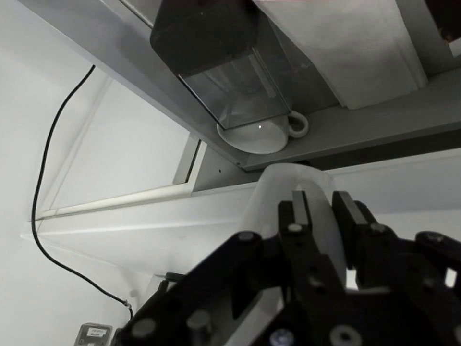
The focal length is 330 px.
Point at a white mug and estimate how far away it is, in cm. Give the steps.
Pixel: (260, 137)
Endpoints: (226, 142), (308, 127)
Apparent span = sqrt((308 - 226)**2 + (142 - 127)**2) = 83 px
Physical span ~ 11.9 cm
Depth = focal length * physical span / apparent span = 330 * 11.9 / 83 = 47.3 cm
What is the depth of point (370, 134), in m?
0.382
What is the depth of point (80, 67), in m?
0.928
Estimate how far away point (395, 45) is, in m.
0.319
